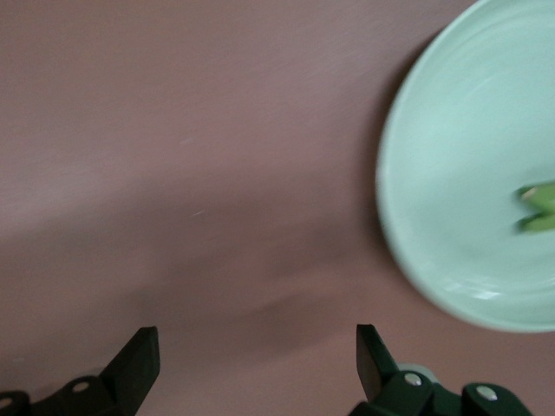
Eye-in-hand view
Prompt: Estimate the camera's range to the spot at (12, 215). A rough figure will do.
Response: It's roughly 8in from the lens.

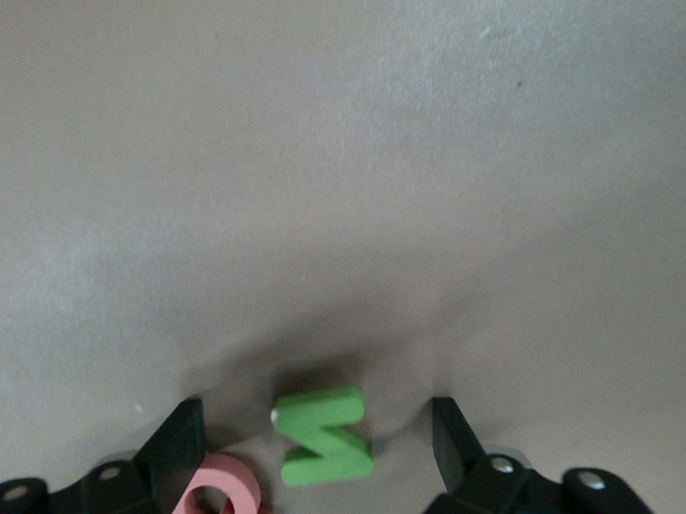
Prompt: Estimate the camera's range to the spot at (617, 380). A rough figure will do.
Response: It's roughly 6in from the lens.

